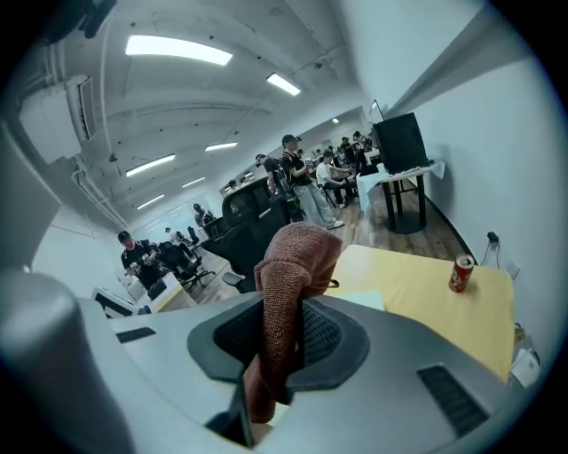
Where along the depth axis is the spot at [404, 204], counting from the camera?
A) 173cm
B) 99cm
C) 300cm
A
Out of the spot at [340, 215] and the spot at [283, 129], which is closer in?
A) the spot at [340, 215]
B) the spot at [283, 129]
A
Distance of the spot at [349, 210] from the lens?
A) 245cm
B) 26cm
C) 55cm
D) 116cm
A
